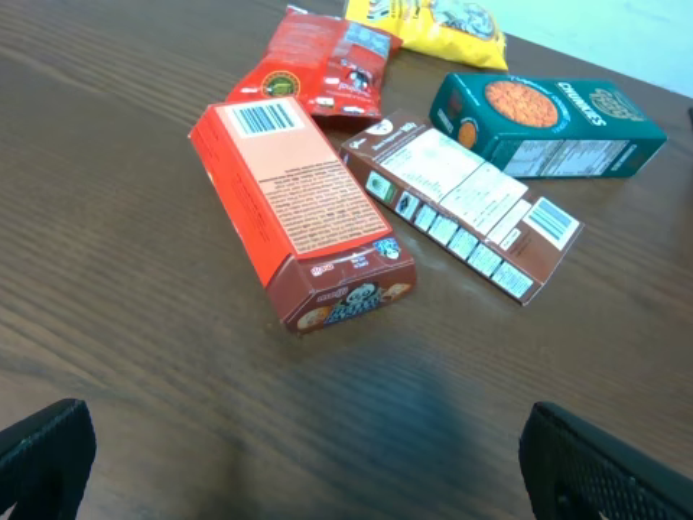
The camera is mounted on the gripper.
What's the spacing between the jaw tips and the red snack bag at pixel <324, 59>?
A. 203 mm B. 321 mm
B. 321 mm

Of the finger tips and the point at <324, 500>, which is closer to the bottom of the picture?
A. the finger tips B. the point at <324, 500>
B. the point at <324, 500>

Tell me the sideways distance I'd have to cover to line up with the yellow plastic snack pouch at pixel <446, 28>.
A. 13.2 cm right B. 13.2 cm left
A. 13.2 cm right

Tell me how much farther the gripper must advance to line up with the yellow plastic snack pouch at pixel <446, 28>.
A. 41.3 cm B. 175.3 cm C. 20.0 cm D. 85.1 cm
A. 41.3 cm

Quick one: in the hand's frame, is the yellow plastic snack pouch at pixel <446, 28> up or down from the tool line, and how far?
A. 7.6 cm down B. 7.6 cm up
B. 7.6 cm up

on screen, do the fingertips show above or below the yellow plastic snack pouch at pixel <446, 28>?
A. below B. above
A. below

